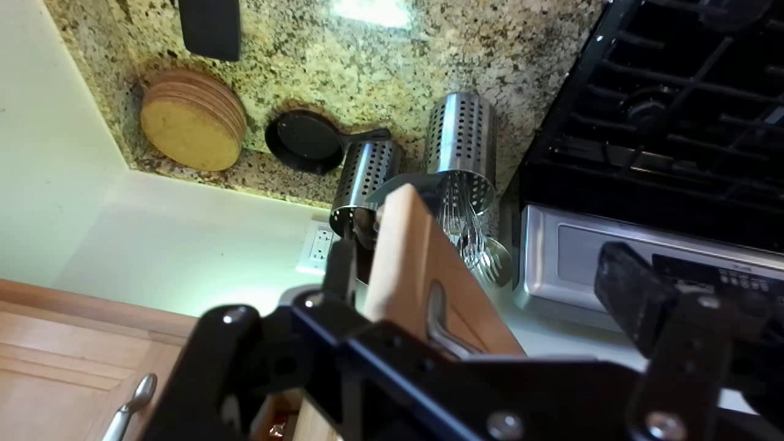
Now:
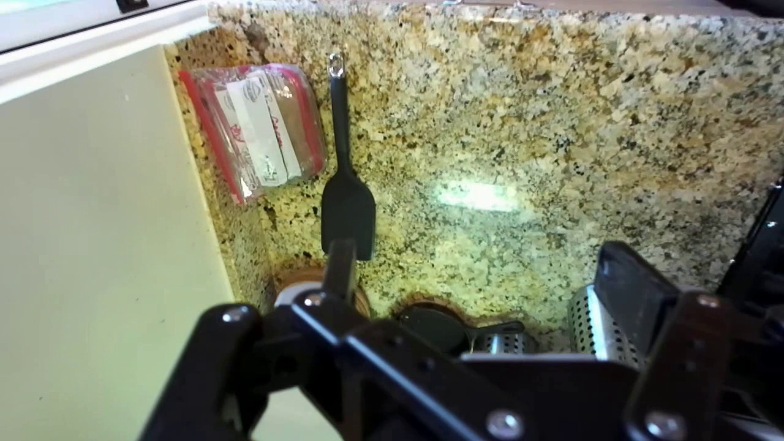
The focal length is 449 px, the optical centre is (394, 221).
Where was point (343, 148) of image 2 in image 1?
out of view
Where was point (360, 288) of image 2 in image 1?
[234, 94]
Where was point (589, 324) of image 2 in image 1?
[440, 128]
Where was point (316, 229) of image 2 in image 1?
[177, 24]
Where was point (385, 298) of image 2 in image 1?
[261, 105]
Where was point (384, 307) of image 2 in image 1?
[262, 115]
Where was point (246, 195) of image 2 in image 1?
out of view
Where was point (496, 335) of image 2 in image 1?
[367, 143]
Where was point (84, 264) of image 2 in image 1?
out of view
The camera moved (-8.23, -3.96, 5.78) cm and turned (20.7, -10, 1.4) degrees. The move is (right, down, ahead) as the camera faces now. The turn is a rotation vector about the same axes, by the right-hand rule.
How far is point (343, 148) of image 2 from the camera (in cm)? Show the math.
Same point in image 1: out of view, so can't triangulate
Estimated depth ≈ 68.0 cm
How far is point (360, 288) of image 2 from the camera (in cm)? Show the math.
Same point in image 1: (234, 94)
Lens distortion: small
Corrected for the turn = (234, 94) rotated by (-20.7, 10, -1.4) degrees = (321, 264)
Parallax in x = 321 - 360 = -39 px
Pixels from centre = 321 - 394 = -73 px
Depth = (focal length × move right - pixels from centre × move ahead) / parallax = (449 × (-8.23) - (-73) × 5.78) / (-39) = (-3695.27 - (-421.94)) / (-39) = -3273.33 / (-39) = 83.9 cm
